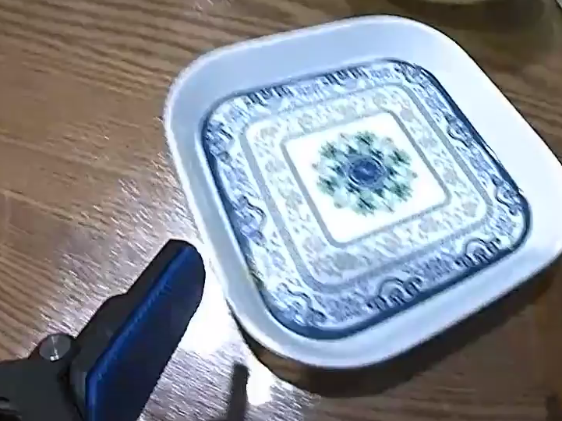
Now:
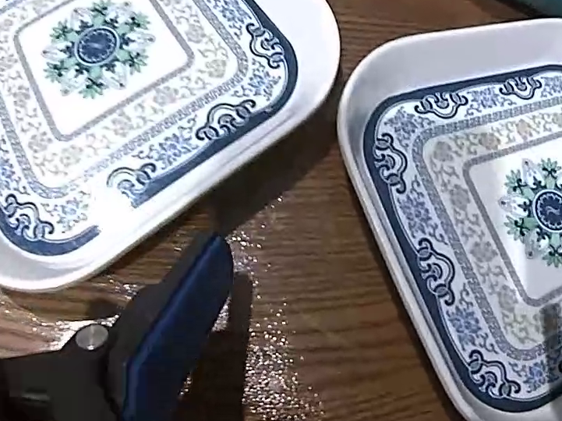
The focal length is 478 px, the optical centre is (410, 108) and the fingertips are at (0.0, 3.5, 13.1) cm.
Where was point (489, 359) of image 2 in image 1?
out of view
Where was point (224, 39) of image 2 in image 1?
[475, 185]
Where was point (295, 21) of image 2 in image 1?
[532, 180]
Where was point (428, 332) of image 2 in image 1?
out of view
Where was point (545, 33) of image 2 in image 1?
out of view
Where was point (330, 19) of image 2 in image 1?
out of view
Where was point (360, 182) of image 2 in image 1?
out of view
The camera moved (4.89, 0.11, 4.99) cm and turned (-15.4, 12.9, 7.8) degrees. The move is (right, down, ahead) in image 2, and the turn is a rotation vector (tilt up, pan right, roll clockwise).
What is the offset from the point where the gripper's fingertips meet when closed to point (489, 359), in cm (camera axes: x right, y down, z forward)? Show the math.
Same point in image 1: out of view, so can't triangulate
Estimated depth: about 13.5 cm
Right of the camera: about 2.5 cm
Down from the camera: about 8.0 cm
Offset = (right, down, depth) - fingertips = (2.5, 8.0, 13.5) - (0.0, 3.5, 13.1) = (2.5, 4.5, 0.4) cm
Between the fingers? no
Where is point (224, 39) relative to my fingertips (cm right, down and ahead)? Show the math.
Same point in image 1: (475, 185)
Lens distortion: too large to triangulate
Estimated depth: about 16.4 cm
Right of the camera: about -6.8 cm
Down from the camera: about -2.5 cm
Offset = (right, down, depth) - fingertips = (-6.8, -2.5, 16.4) - (0.0, 3.5, 13.1) = (-6.8, -6.0, 3.3) cm
Between the fingers? no
